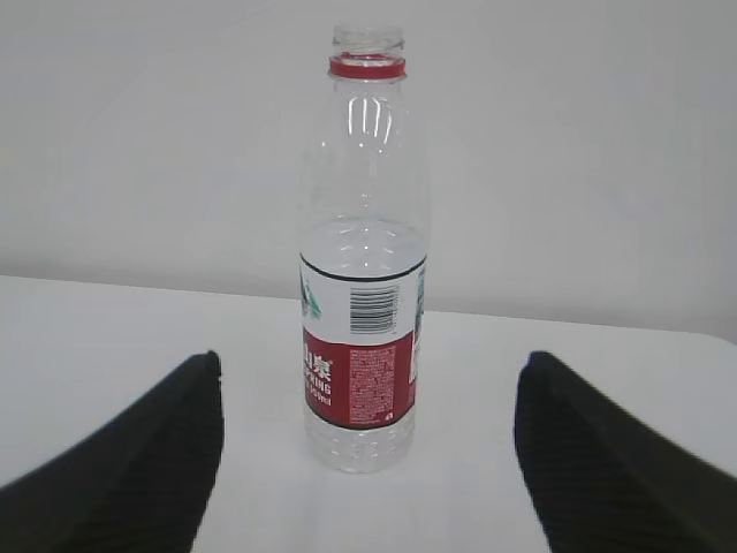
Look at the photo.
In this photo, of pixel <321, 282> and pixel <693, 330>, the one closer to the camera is pixel <321, 282>.
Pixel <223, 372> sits 386 mm from the camera.
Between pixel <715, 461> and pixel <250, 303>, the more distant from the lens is pixel <250, 303>.
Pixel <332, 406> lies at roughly 289 mm from the camera.
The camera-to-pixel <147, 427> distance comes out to 86 mm.
